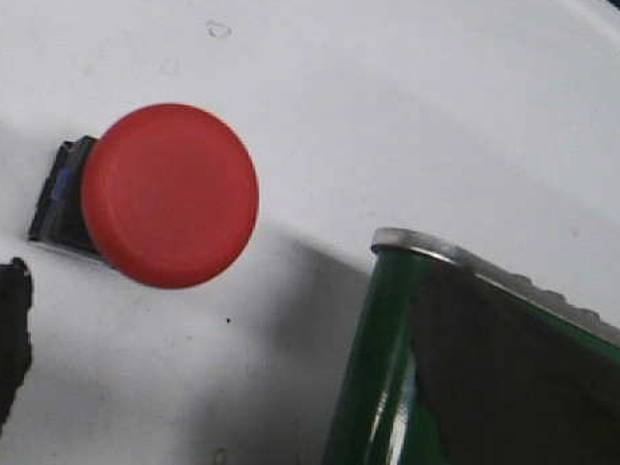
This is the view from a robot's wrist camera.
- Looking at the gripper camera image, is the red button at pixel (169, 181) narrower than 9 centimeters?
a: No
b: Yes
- b
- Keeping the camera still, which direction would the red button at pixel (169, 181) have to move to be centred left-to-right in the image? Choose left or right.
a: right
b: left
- a
